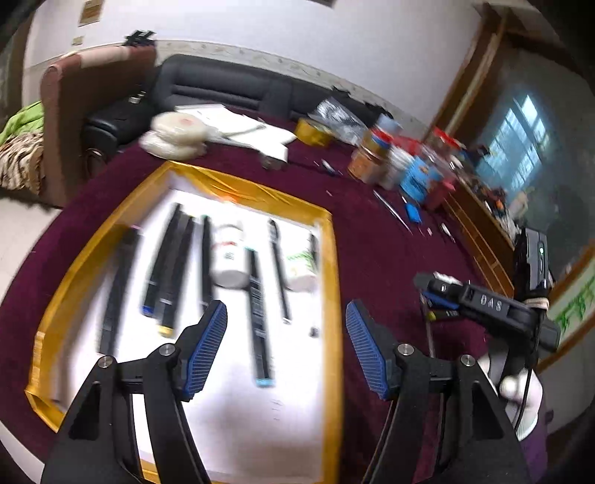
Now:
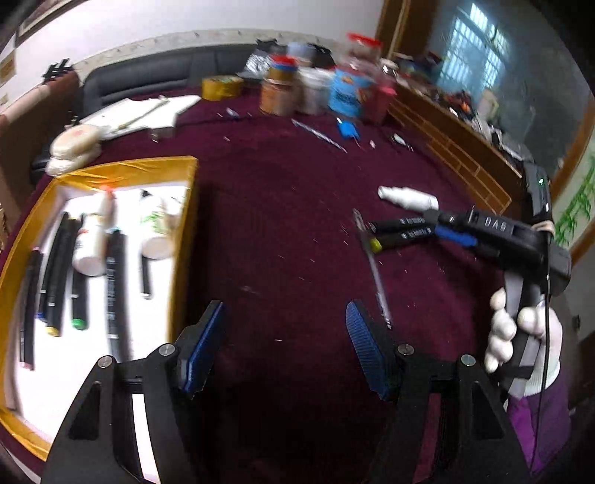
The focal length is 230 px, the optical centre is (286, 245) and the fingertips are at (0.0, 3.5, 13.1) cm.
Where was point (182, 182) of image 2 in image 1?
[306, 226]
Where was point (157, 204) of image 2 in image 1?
[304, 244]
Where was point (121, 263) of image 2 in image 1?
[260, 284]
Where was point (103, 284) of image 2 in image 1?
[244, 299]
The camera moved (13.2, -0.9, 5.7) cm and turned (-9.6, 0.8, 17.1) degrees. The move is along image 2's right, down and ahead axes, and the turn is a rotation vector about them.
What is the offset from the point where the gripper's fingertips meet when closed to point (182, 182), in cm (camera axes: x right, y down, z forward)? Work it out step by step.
Match in image 1: (306, 226)
Lens distortion: too large to triangulate
Depth by eye ≈ 25.1 cm
Right of the camera ≈ -12.5 cm
Down from the camera ≈ -7.5 cm
Offset = (right, down, depth) − fingertips = (-12.5, -7.5, 25.1) − (0.0, 3.5, 13.1) = (-12.5, -11.0, 12.0) cm
Is that point where the fingertips would close? no
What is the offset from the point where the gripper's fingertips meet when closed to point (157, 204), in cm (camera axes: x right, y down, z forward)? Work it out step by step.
Match in image 1: (304, 244)
Lens distortion: too large to triangulate
Depth by eye ≈ 19.4 cm
Right of the camera ≈ -12.4 cm
Down from the camera ≈ -3.9 cm
Offset = (right, down, depth) − fingertips = (-12.4, -3.9, 19.4) − (0.0, 3.5, 13.1) = (-12.4, -7.4, 6.3) cm
Is that point where the fingertips would close? no
